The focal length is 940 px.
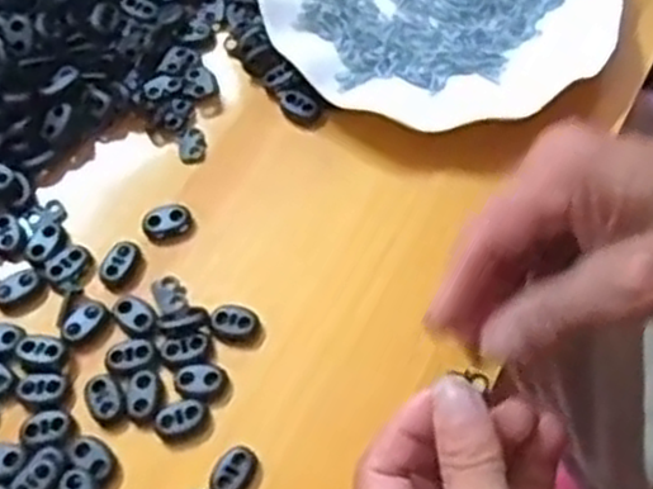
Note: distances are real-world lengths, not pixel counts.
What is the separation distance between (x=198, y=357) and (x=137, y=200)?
0.284ft

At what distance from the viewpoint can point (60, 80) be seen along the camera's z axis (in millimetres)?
466

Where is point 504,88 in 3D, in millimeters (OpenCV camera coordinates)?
(88, -77, 452)

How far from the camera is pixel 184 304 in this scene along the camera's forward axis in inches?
16.84

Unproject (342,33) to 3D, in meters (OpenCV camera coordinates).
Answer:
(0.009, -0.107, 0.471)

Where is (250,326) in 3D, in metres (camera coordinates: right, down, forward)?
(-0.031, 0.035, 0.421)

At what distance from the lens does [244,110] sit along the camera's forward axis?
47.4 cm

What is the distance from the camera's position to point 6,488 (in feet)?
1.318

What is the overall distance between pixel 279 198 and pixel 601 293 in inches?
7.22

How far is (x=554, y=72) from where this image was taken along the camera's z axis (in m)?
0.448

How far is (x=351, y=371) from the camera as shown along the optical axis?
0.419m

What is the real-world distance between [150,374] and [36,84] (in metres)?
0.154

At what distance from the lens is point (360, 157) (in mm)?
455

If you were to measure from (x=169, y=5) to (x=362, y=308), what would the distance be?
0.198 meters

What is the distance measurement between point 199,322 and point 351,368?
0.226ft

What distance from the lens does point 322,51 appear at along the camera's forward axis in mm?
462

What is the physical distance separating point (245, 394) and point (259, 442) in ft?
0.069

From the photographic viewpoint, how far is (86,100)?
1.537ft
